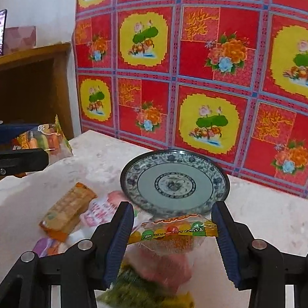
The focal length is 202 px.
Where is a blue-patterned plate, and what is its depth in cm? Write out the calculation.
Location: (173, 185)
Opposite edges: (122, 187), (229, 179)
Apparent size = √((229 − 122)² + (187 − 179)²) = 107 px
Real size ≈ 17.2 cm
Distance from the camera = focal length × real size ÷ apparent size = 202 × 17.2 ÷ 107 = 32.5 cm
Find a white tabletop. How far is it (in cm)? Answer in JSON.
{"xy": [288, 229], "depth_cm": 24.8}
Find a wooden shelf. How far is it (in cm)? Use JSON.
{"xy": [9, 81], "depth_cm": 55.8}
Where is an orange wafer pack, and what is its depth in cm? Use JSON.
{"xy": [68, 211], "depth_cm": 23.3}
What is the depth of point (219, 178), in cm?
33.7
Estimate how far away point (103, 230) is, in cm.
8.7
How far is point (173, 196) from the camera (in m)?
0.304
